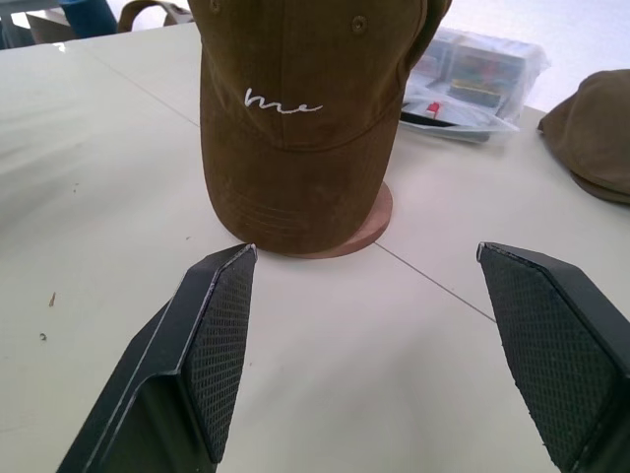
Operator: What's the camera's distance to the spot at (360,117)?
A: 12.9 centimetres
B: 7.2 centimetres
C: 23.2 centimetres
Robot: C
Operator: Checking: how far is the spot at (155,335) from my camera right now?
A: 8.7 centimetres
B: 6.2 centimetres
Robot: B
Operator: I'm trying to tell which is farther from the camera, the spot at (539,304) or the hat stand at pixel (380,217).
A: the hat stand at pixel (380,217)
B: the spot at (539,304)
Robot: A
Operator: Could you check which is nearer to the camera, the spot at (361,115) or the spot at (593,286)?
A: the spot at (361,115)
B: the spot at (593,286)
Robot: B
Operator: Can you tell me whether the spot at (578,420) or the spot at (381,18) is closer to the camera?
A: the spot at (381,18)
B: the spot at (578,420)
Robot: B
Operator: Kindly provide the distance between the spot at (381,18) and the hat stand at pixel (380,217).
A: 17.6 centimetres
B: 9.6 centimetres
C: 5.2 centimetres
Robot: A
